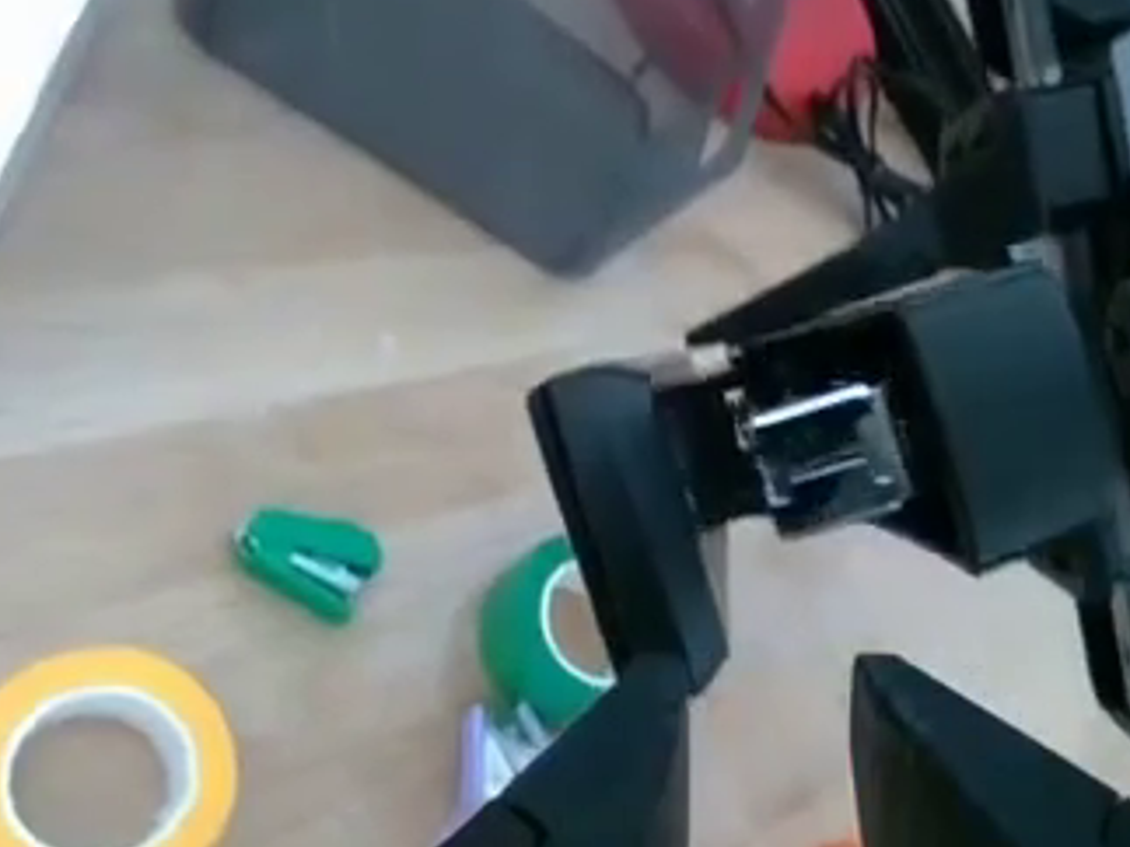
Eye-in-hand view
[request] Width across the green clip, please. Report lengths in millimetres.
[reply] 24 mm
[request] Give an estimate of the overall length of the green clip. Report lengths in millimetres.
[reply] 36 mm
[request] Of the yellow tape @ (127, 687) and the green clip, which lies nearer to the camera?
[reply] the yellow tape
